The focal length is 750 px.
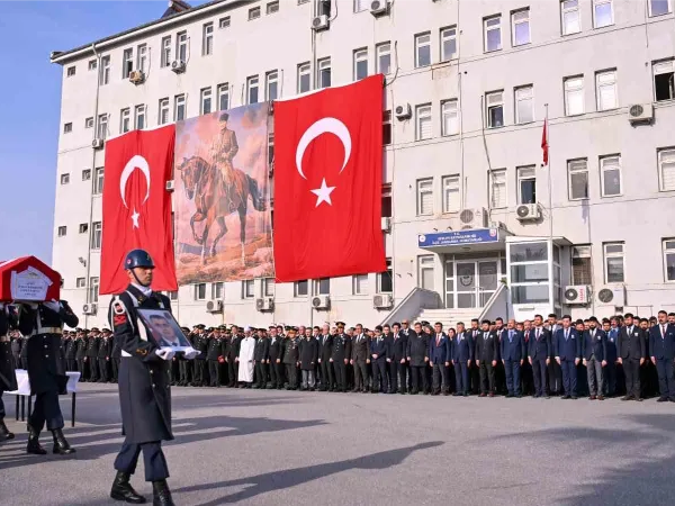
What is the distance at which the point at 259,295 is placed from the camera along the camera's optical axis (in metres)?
33.5

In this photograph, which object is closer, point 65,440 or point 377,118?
point 65,440

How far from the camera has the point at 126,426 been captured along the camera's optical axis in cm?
606

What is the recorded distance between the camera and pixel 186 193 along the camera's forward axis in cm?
3471

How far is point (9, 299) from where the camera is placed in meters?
10.7

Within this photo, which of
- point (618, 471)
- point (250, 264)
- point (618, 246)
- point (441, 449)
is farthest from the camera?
point (250, 264)

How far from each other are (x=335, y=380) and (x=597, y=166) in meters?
12.0

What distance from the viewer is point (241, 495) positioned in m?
6.29

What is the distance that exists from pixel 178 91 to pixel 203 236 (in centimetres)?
864

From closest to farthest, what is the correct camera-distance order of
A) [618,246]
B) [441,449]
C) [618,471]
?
[618,471], [441,449], [618,246]

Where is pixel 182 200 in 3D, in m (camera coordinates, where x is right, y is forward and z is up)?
(-7.21, 34.80, 2.44)

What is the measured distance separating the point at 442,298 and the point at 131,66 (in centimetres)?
2260

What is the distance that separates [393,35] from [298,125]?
5.34 meters

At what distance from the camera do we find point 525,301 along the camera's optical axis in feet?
84.9

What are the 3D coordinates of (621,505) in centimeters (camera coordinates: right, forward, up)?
(219, 596, -195)

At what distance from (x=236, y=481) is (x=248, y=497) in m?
0.68

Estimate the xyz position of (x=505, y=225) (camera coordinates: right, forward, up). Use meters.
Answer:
(6.06, 27.59, 1.00)

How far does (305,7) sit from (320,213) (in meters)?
9.97

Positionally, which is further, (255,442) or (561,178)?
(561,178)

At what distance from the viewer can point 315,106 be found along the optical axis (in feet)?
103

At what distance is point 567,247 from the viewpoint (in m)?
26.7

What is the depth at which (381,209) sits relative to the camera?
3070 centimetres

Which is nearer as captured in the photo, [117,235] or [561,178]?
[561,178]
